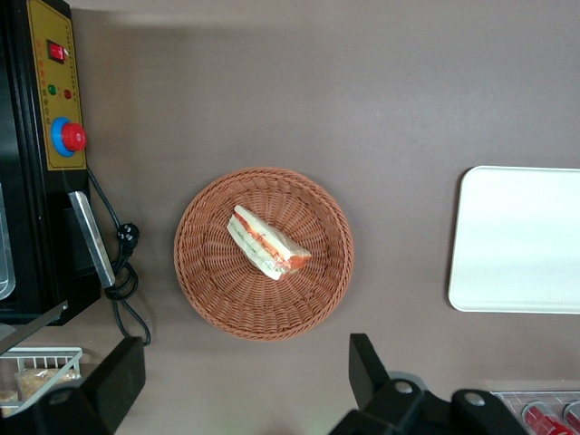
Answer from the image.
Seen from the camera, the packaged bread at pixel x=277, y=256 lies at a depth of 509mm.
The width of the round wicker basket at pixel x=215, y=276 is 291mm.
